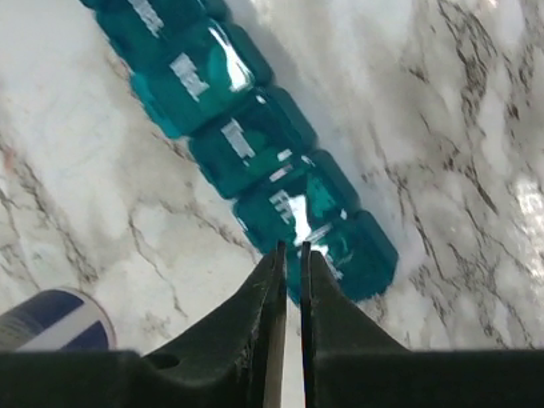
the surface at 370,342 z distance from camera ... 3 in
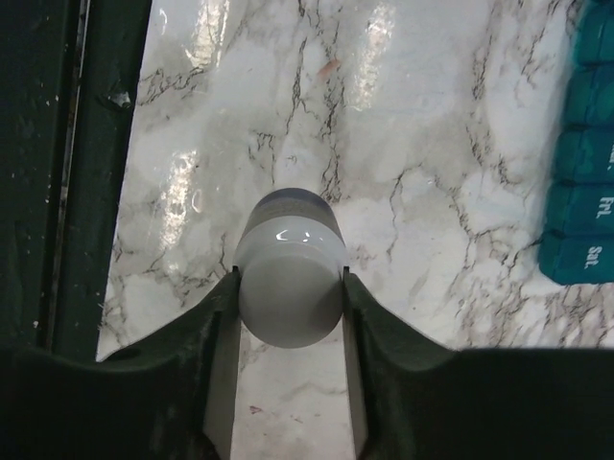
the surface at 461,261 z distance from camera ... 9 in
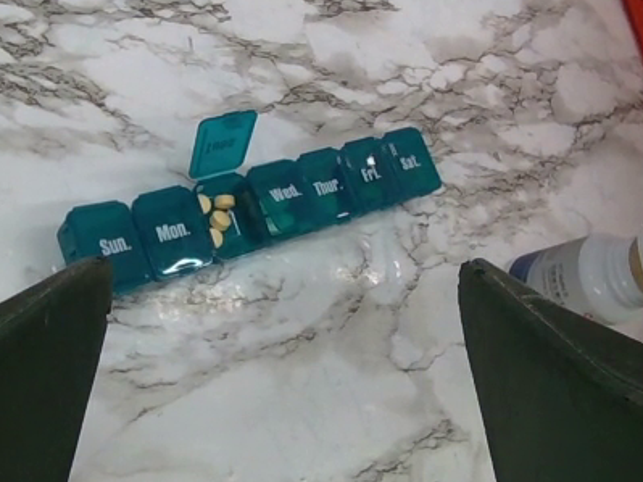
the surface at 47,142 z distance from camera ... 11 in
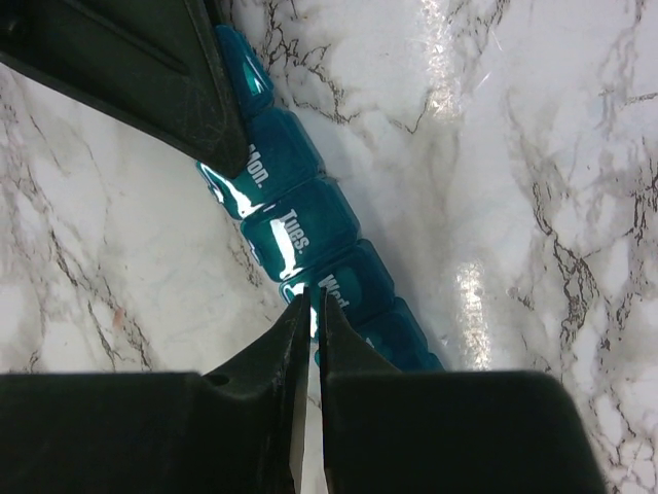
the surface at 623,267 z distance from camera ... 6 in
